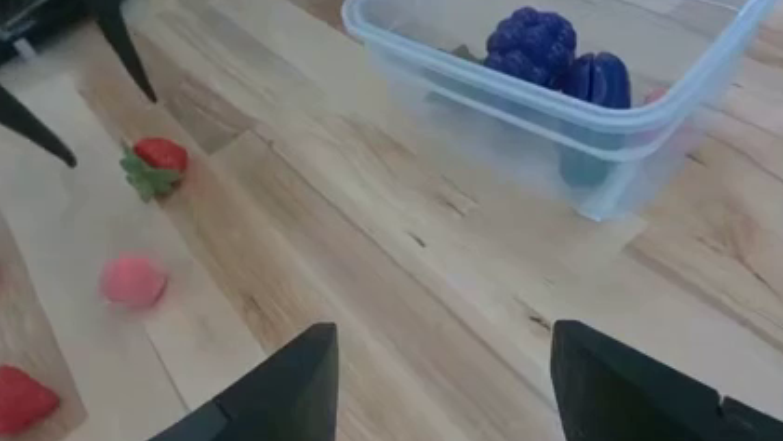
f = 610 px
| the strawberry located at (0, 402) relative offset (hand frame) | Left 20 centimeters, down 12 centimeters and forward 15 centimeters. |
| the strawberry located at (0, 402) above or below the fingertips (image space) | Below. |
